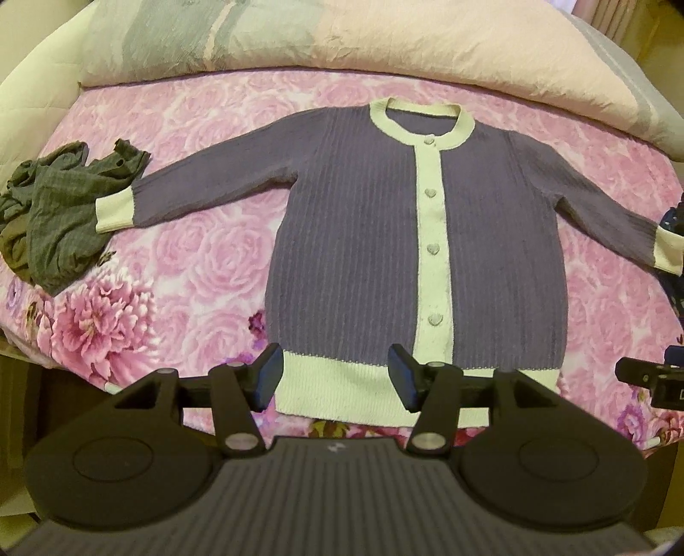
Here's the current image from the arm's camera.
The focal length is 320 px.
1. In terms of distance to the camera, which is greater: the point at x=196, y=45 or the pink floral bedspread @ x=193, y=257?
The point at x=196, y=45
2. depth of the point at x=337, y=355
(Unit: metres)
Approximately 0.389 metres
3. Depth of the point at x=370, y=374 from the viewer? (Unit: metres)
Approximately 0.377 metres
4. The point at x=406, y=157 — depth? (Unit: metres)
Approximately 0.498 metres
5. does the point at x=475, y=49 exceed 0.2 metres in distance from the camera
Yes
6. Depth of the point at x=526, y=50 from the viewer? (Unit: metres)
Approximately 0.473 metres
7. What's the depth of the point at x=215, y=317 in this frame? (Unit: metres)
Approximately 0.417 metres
